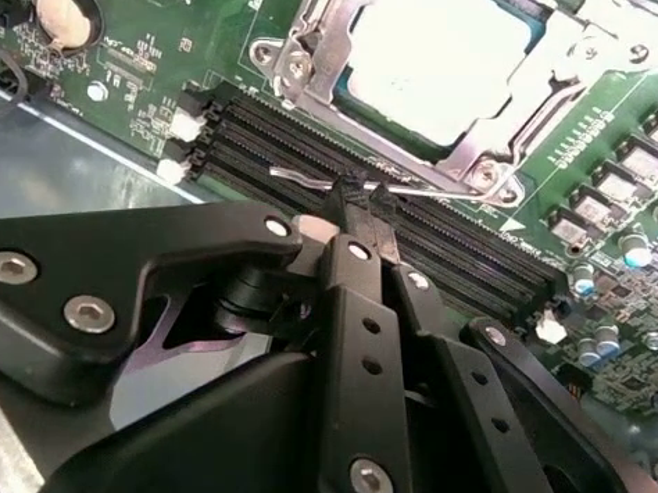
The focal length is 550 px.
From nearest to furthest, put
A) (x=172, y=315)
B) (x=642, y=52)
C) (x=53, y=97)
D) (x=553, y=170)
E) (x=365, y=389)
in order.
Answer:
(x=365, y=389) < (x=172, y=315) < (x=642, y=52) < (x=553, y=170) < (x=53, y=97)

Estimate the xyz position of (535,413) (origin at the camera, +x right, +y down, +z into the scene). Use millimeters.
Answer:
(39, 31, 104)

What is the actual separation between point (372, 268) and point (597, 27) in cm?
9.3

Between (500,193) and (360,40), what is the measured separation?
2.76 inches

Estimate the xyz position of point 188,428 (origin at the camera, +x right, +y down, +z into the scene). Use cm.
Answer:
(-1.7, 2.2, 6.6)

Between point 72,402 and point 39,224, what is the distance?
0.027 m

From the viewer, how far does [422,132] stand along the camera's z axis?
0.571 feet

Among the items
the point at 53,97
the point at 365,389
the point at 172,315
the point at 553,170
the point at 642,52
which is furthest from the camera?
the point at 53,97

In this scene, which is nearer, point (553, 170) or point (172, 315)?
point (172, 315)

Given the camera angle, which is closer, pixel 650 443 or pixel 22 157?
pixel 22 157

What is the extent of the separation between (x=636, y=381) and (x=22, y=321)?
0.232m

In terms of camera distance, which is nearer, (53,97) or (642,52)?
(642,52)

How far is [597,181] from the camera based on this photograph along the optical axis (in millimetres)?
172

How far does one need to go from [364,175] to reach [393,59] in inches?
1.83

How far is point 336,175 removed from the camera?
0.655 ft

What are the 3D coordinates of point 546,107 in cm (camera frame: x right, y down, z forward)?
(6.3, -4.0, 16.2)

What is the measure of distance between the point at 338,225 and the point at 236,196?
8.5 centimetres

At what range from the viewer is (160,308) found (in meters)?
0.095

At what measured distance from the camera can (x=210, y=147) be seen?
7.74 inches

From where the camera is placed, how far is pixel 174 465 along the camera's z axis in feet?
0.198

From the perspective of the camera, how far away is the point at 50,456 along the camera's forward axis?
0.062 meters

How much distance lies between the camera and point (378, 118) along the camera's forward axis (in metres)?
0.177

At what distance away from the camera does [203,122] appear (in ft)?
0.603
